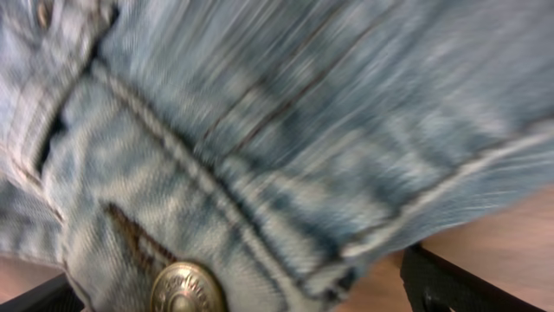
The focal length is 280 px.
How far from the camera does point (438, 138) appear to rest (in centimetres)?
7.9

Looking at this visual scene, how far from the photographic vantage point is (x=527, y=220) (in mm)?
78

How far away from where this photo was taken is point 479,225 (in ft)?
0.274

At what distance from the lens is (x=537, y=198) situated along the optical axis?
75mm

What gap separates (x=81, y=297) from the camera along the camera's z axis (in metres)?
0.069

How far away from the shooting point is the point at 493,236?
8.3 centimetres

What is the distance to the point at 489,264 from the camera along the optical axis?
0.285ft

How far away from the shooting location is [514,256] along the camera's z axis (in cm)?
8.3
